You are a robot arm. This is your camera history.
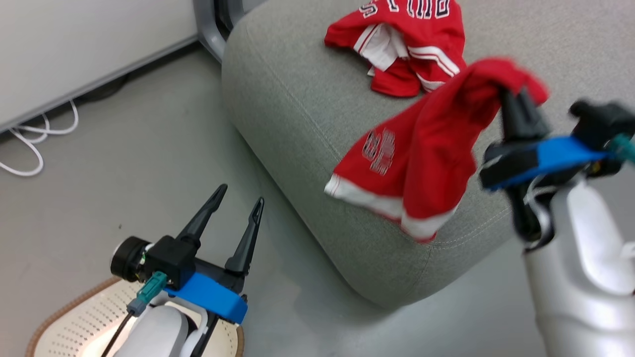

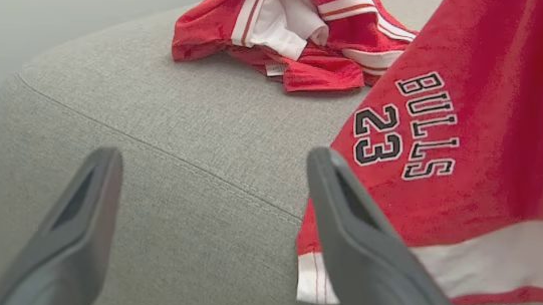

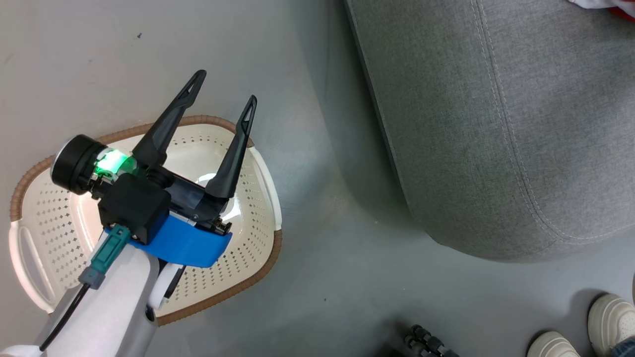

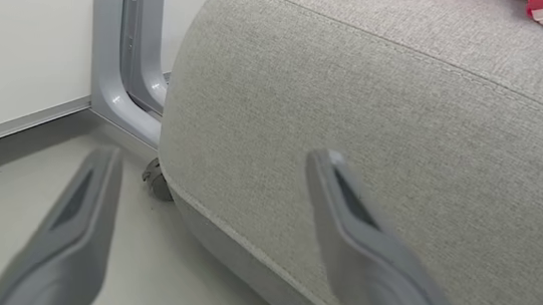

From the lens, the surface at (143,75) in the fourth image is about 72 cm away.
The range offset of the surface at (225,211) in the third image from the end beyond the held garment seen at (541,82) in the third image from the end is 10 cm.
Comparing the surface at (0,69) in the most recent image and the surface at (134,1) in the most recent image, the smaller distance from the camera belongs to the surface at (0,69) in the most recent image.
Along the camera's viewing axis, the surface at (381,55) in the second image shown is 41 cm out.
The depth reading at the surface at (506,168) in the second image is 25 cm.
